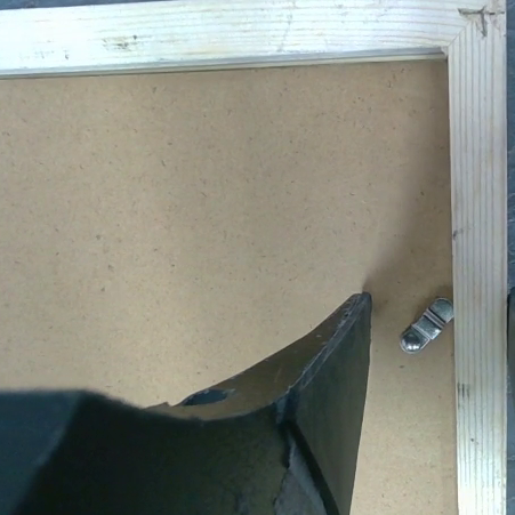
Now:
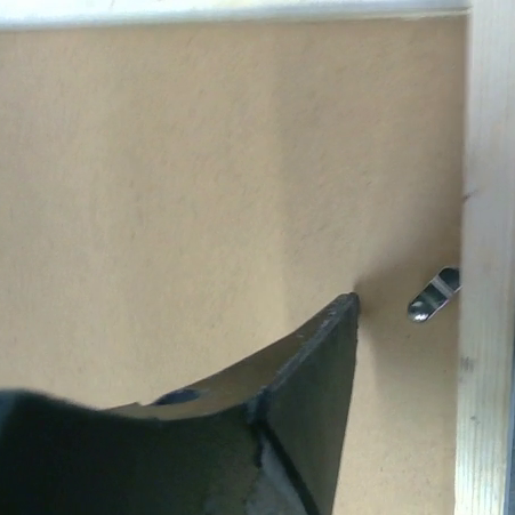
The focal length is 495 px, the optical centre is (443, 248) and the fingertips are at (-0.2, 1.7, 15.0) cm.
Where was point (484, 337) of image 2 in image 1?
[479, 362]
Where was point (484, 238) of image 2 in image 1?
[472, 271]
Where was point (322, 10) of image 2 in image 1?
[297, 57]
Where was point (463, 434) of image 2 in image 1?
[464, 455]
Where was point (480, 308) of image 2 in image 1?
[472, 335]
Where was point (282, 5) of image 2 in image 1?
[256, 54]
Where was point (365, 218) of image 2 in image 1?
[353, 257]
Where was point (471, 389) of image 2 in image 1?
[469, 413]
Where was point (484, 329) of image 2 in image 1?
[478, 355]
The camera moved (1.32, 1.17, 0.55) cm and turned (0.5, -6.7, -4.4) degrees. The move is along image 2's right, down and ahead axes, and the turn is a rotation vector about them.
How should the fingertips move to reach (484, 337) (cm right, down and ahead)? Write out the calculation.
In image 1: (479, 362)
Lens distortion: small
With the camera's turn undone = (479, 362) rotated by (-0.5, 6.7, 4.4) degrees = (529, 373)
Disparity in x = 529 − 484 = 45 px
Pixels from centre = 529 − 443 = 86 px
Depth = (focal length × move right − pixels from centre × move ahead) / disparity = (495 × 1.32 − 86 × 0.55) / 45 = (653.4 − 47.3) / 45 = 606.1 / 45 = 13.5 cm
Right of the camera = (x − centre x) × depth / focal length = (484 − 443) × 13.5 / 495 = 1.1 cm
Down from the camera = (y − centre y) × depth / focal length = (337 − 248) × 13.5 / 495 = 2.4 cm
From the fingertips = (right, down, depth) − fingertips = (1.1, 2.4, 13.5) − (-0.2, 1.7, 15.0) = (1.3, 0.7, -1.5) cm
If I closed now, would that point be between the fingertips? yes
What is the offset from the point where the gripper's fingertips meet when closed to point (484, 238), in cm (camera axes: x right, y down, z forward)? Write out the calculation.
In image 1: (472, 271)
Lens distortion: small
With the camera's turn undone = (472, 271) rotated by (-0.5, 6.7, 4.4) degrees = (529, 280)
Disparity in x = 529 − 484 = 45 px
Pixels from centre = 529 − 443 = 86 px
Depth = (focal length × move right − pixels from centre × move ahead) / disparity = (495 × 1.32 − 86 × 0.55) / 45 = (653.4 − 47.3) / 45 = 606.1 / 45 = 13.5 cm
Right of the camera = (x − centre x) × depth / focal length = (484 − 443) × 13.5 / 495 = 1.1 cm
Down from the camera = (y − centre y) × depth / focal length = (238 − 248) × 13.5 / 495 = -0.3 cm
From the fingertips = (right, down, depth) − fingertips = (1.1, -0.3, 13.5) − (-0.2, 1.7, 15.0) = (1.3, -2.0, -1.5) cm
If I closed now, would that point be between the fingertips? no
